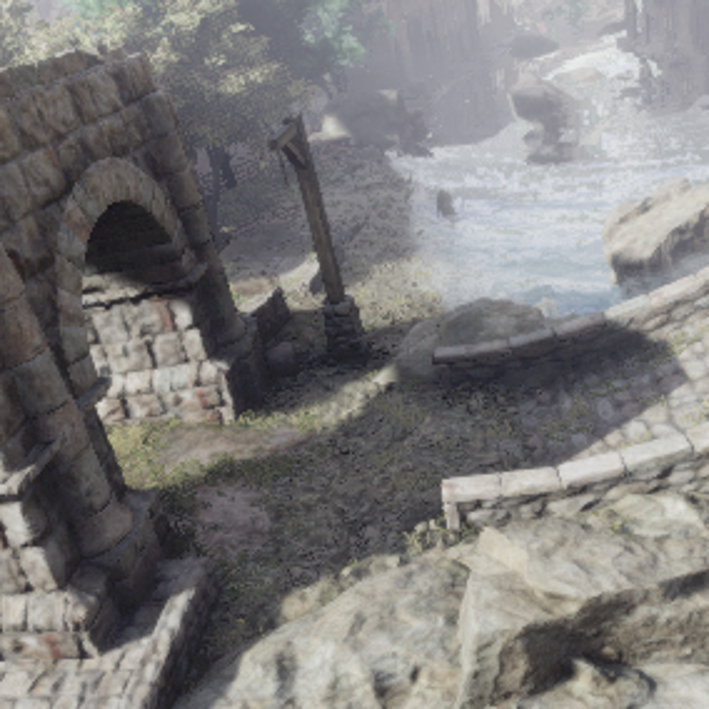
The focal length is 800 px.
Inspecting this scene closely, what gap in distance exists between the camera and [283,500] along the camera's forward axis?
456 inches

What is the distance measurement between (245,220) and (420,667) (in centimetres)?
2387

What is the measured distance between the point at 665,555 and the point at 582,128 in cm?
3613

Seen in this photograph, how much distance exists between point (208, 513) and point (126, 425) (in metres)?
3.48

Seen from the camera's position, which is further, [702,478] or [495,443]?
[495,443]

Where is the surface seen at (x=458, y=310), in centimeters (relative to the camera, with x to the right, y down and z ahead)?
(200, -89, 1634)

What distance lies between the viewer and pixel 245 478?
12.2 meters

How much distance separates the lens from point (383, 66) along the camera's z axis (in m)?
71.8

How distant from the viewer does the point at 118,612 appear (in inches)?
359

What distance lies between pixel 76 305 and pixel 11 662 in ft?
13.8

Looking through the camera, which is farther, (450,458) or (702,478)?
(450,458)

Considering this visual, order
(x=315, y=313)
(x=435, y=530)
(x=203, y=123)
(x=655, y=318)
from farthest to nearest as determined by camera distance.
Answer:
(x=203, y=123)
(x=315, y=313)
(x=655, y=318)
(x=435, y=530)

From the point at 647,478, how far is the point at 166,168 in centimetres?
847

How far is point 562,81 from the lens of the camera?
59.5 metres

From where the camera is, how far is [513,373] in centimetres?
1320

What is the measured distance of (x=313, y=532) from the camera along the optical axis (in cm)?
1080

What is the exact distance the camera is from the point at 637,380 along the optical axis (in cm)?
1208

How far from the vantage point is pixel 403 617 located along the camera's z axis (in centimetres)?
886

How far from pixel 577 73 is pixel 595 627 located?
190 ft

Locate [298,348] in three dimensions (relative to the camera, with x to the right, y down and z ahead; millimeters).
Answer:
(-1236, -138, 16569)

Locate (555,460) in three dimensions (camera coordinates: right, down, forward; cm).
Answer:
(265, 142, 1112)

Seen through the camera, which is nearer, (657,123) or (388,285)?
(388,285)

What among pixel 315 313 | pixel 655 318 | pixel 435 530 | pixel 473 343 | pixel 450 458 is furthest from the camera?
pixel 315 313
